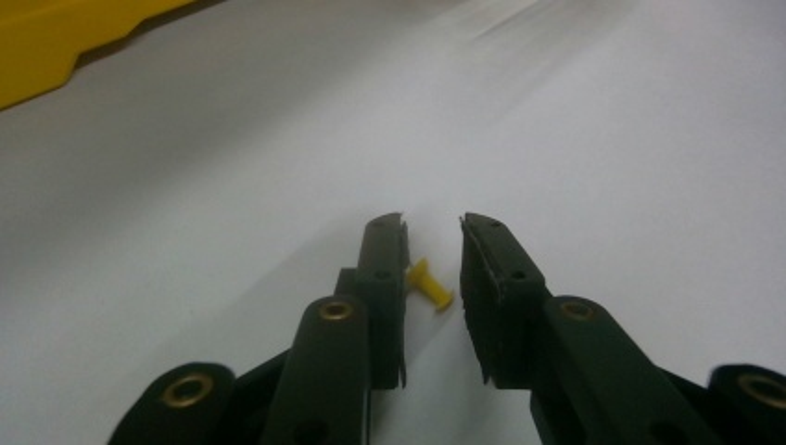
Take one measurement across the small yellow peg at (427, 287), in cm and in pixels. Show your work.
Actual size ~ 1.6 cm
Edge pixels: (411, 265), (444, 309)
Size in pixels = sqrt((444 - 411)**2 + (309 - 265)**2) = 55 px
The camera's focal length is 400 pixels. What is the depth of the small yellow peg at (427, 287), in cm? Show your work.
Depth = focal length * actual size / size in pixels = 400 * 1.6 / 55 = 11.6 cm
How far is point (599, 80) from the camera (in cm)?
17.7
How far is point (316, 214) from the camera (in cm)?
12.3
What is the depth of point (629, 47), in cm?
19.3
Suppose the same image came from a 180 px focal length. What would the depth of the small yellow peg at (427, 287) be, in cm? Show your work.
Depth = focal length * actual size / size in pixels = 180 * 1.6 / 55 = 5.2 cm
